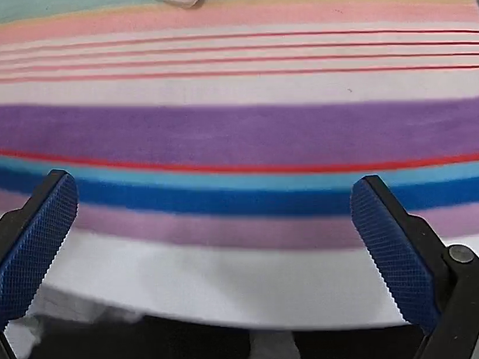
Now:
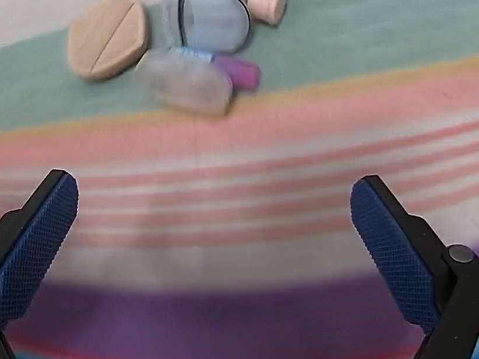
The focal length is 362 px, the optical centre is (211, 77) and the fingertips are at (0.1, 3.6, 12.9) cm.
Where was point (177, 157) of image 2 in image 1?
[164, 29]
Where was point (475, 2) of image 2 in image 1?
out of view
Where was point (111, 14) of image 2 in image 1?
out of view
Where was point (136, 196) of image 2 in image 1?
[136, 51]
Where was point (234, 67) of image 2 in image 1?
out of view
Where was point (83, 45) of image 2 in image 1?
out of view
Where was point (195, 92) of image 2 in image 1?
out of view
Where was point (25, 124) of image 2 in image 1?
[66, 12]
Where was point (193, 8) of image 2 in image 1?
out of view
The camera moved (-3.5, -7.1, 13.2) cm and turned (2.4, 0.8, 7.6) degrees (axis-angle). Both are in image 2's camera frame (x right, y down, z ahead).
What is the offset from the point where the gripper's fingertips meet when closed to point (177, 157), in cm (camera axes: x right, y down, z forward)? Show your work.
In image 1: (164, 29)
Lens distortion: small
With the camera's turn undone = (164, 29) rotated by (-2.4, -0.8, -7.6) degrees = (154, 51)
Parallax in y = 51 - 157 = -106 px
Pixels from centre = 51 - 77 = -26 px
Depth = (focal length * move down - pixels from centre * move ahead) / parallax = (362 * (-7.1) - (-26) * 13.2) / (-106) = (-2570.2 - (-343.2)) / (-106) = -2227 / (-106) = 21.0 cm
Right of the camera ≈ -2.1 cm
Down from the camera ≈ 4.8 cm
From the fingertips = (right, down, depth) - fingertips = (-2.1, 4.8, 21.0) - (0.1, 3.6, 12.9) = (-2.2, 1.2, 8.1) cm
Between the fingers? no
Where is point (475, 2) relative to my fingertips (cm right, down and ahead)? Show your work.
In image 1: out of view, so can't triangulate
Depth ≈ 19.9 cm
Right of the camera ≈ 18.4 cm
Down from the camera ≈ -5.2 cm
From the fingertips = (right, down, depth) - fingertips = (18.4, -5.2, 19.9) - (0.1, 3.6, 12.9) = (18.3, -8.8, 7.0) cm
Between the fingers? no
